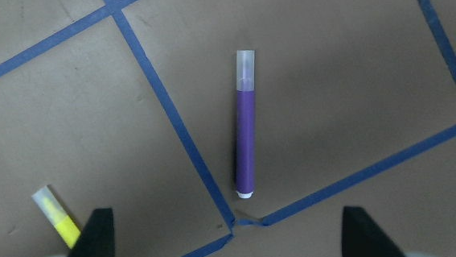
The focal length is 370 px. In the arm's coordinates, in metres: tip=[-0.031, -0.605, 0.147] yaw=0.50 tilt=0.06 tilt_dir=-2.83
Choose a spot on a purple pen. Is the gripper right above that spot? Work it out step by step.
Purple pen: at (244, 55)
Spot straight below the gripper: (226, 129)
Gap right in the image ≈ 0.015 m
Gap up in the image ≈ 0.060 m
Image right, in the arm's axes = (cos(yaw), sin(yaw)) = (cos(0.50), sin(0.50)) = (0.878, 0.479)
Image up, in the arm's axes = (-sin(yaw), cos(yaw)) = (-0.479, 0.878)
Move = gap right × image right + gap up × image up = 0.015 × (0.878, 0.479) + 0.060 × (-0.479, 0.878) = (-0.016, 0.060) m
New position = tip + move = (-0.031, -0.605) + (-0.016, 0.060) = (-0.047, -0.545) m
Length of the move = √((-0.016)² + 0.060²) = 0.062 m
Lined up (within 0.02 m)? 0.062 ≥ 0.02, so no
